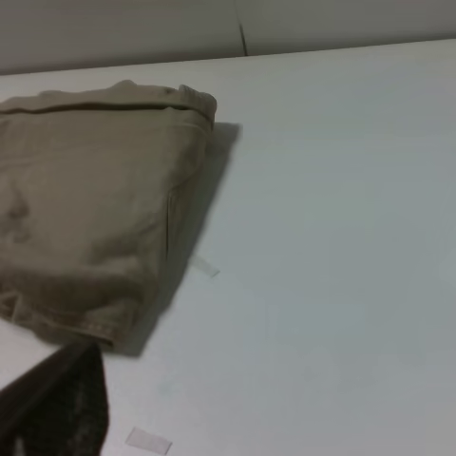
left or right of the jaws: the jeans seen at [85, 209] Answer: left
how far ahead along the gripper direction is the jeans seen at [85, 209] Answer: 338 mm
